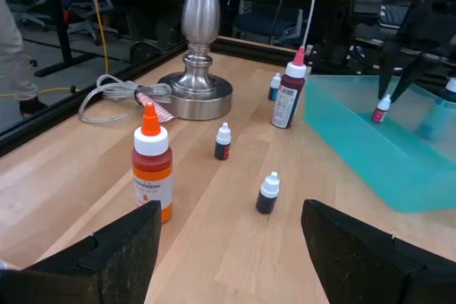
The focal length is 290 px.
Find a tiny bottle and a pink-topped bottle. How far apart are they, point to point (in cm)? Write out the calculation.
Tiny bottle: pixel (224, 132), depth ≈ 35.8 cm
Pink-topped bottle: pixel (291, 84), depth ≈ 41.2 cm
Offset across the image ≈ 12.4 cm
Depth offset = 41.2 - 35.8 = 5.4 cm
Straight-line distance = sqrt(offset across the image^2 + depth offset^2) = sqrt(12.4^2 + 5.4^2) = 13.5 cm
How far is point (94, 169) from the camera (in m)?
0.343
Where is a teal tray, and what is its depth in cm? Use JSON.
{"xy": [426, 174], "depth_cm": 28.8}
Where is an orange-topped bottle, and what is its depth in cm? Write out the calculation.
Location: (153, 155)
Opposite edges: (132, 162), (172, 162)
Apparent span = 172 - 132 = 40 px
Actual span ≈ 3.3 cm
Depth = focal length * actual span / apparent span = 290 * 3.3 / 40 = 23.9 cm
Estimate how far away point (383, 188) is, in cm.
34.0
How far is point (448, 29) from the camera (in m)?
0.386
